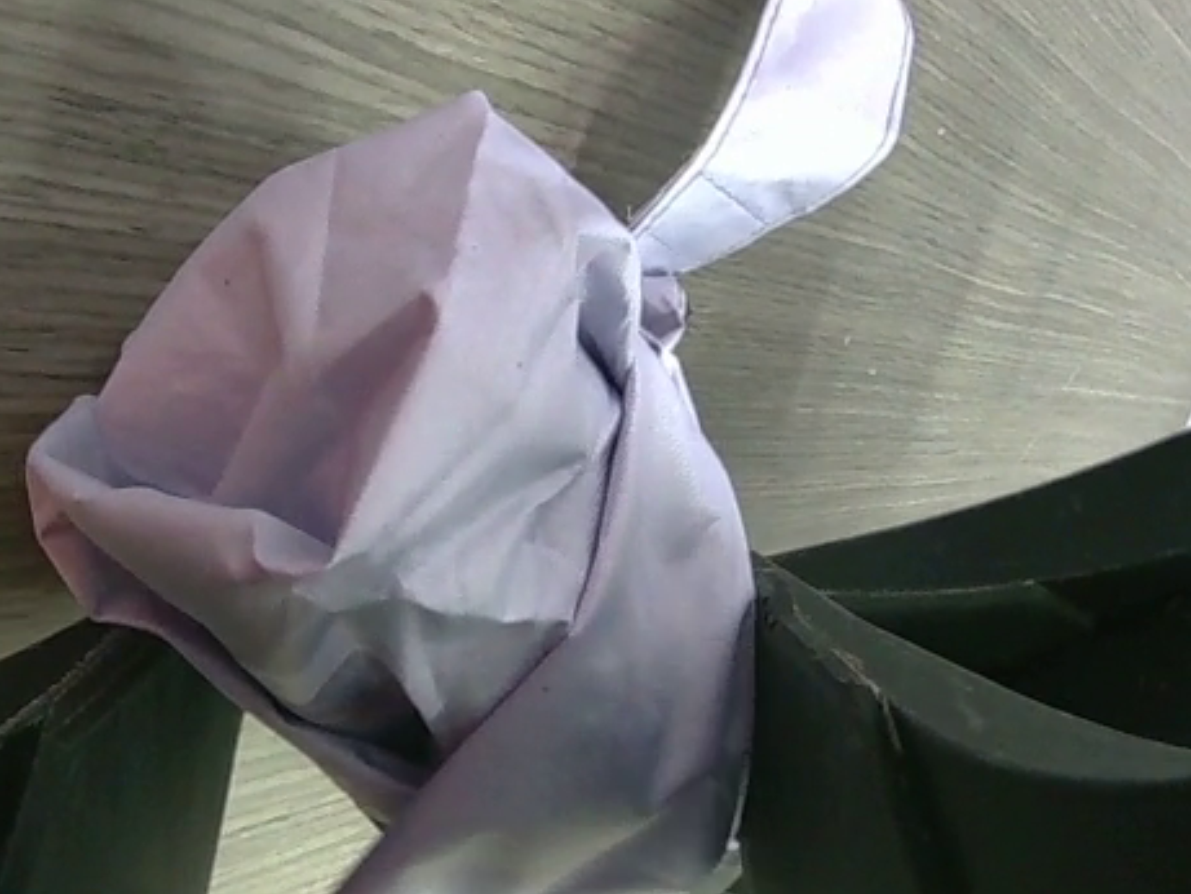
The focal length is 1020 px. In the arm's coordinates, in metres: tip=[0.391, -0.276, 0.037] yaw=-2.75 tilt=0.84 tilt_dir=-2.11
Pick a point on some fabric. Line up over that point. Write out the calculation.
Fabric: pixel (393, 466)
Where the gripper would land: (473, 563)
Error right in the image ≈ -0.035 m
Error up in the image ≈ 0.038 m
Image right, in the arm's axes = (cos(yaw), sin(yaw)) = (cos(-2.75), sin(-2.75)) = (-0.924, -0.382)
Image up, in the arm's axes = (-sin(yaw), cos(yaw)) = (0.382, -0.924)
Move = error right × image right + error up × image up = -0.035 × (-0.924, -0.382) + 0.038 × (0.382, -0.924) = (0.047, -0.022) m
Target = tip + move = (0.391, -0.276) + (0.047, -0.022) = (0.438, -0.298) m
Length of the move = √(0.047² + (-0.022)²) = 0.052 m
Lined up before moving (within 0.02 m)? 0.052 ≥ 0.02, so no
